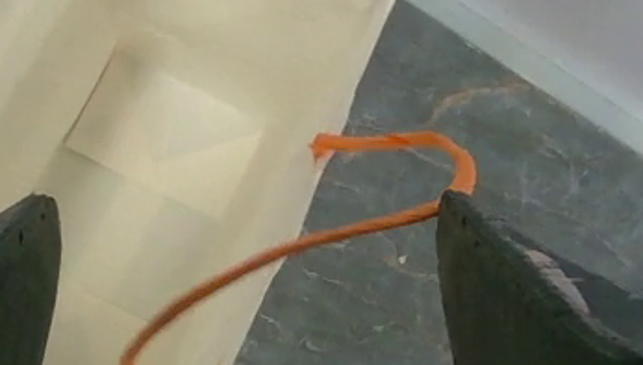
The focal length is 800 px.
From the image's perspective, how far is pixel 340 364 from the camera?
1.625 feet

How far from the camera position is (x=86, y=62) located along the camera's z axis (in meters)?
0.44

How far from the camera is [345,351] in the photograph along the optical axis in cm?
49.8

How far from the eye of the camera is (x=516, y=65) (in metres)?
0.56

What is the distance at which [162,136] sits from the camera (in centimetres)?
48.7

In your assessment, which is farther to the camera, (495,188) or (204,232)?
(495,188)

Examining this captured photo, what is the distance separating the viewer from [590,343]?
86 millimetres

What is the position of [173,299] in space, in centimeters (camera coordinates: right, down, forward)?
(-8.8, 6.8, 47.4)

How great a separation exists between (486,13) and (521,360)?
0.48 meters

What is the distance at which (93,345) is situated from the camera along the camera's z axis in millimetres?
460

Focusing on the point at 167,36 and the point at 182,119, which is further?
the point at 182,119

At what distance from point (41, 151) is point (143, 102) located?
0.236 ft

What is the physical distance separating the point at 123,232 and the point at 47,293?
34.3 centimetres

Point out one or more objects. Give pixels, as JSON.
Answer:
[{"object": "paper bag", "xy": [199, 37]}]

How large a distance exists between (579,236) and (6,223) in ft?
1.58

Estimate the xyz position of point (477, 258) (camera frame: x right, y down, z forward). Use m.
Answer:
(0.023, 0.011, 0.124)

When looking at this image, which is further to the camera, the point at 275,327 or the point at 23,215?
the point at 275,327

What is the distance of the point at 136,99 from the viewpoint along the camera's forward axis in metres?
0.49
